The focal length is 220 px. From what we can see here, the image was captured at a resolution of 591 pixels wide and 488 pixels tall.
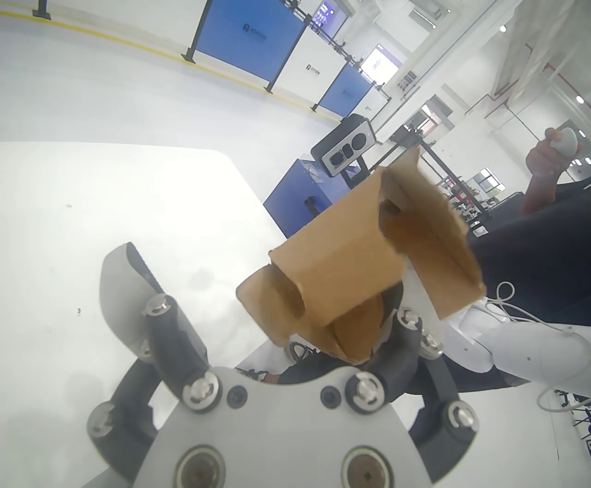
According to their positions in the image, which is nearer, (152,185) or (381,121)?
(152,185)

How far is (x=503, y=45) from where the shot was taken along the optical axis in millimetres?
4390

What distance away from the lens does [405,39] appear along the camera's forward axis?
488.4cm

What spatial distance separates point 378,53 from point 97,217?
714.9 cm

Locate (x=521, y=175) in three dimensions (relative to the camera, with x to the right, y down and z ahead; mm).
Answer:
(5607, -1637, 4862)

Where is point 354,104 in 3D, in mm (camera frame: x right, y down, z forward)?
(1523, -3150, 4897)

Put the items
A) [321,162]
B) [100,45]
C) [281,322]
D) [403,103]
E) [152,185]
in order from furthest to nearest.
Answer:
[403,103], [100,45], [152,185], [321,162], [281,322]

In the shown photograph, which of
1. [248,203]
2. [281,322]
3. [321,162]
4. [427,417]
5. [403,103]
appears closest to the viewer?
[427,417]

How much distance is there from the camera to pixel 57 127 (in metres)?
1.224

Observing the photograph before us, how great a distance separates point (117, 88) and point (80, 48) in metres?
0.618

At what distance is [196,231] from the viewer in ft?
1.737

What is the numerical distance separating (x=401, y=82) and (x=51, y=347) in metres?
6.793

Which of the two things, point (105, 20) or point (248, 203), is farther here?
point (105, 20)

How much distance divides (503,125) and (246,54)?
630.6 cm

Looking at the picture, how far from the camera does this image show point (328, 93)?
4301 millimetres

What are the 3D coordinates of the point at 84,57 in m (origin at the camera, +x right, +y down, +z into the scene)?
(-1.726, -1.590, 1.671)

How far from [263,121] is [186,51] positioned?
126.3 cm

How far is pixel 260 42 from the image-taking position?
2879 millimetres

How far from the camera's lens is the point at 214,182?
664 mm

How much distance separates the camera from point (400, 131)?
5.916 meters

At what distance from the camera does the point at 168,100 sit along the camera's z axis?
197.6 centimetres

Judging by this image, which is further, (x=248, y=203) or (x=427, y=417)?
(x=248, y=203)
